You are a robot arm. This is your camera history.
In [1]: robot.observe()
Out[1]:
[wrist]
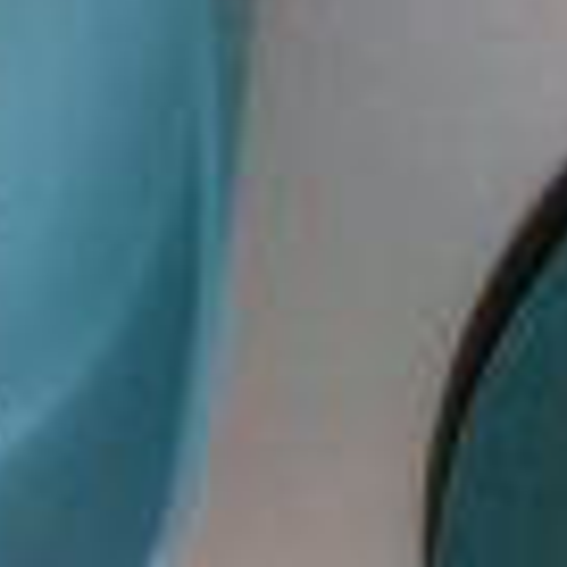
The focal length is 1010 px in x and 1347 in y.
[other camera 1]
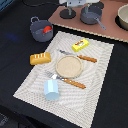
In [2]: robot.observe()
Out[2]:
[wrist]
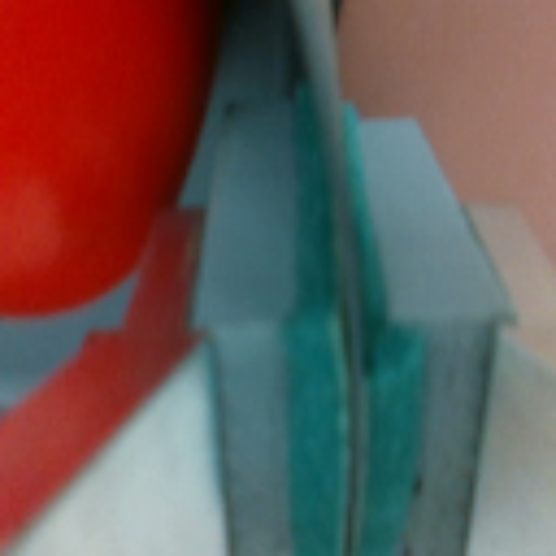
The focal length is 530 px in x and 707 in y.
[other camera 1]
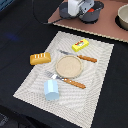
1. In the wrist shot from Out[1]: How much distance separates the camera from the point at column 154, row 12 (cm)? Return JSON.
{"answer_cm": 13.6}
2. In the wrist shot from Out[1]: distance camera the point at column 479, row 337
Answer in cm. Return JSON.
{"answer_cm": 15.2}
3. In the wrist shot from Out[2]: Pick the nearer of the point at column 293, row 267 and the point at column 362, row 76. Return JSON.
{"answer": "point at column 293, row 267"}
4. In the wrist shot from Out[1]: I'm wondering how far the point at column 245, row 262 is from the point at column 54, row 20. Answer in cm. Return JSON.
{"answer_cm": 3.7}
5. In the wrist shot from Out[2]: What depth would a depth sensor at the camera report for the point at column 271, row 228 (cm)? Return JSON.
{"answer_cm": 6.7}
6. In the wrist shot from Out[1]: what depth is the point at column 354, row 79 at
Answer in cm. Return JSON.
{"answer_cm": 14.1}
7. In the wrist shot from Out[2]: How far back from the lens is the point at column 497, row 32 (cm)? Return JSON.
{"answer_cm": 14.2}
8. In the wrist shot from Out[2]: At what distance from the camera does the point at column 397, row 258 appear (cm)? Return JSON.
{"answer_cm": 6.2}
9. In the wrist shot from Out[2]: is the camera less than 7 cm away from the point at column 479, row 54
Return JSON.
{"answer": false}
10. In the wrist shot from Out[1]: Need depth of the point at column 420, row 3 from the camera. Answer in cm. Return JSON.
{"answer_cm": 13.6}
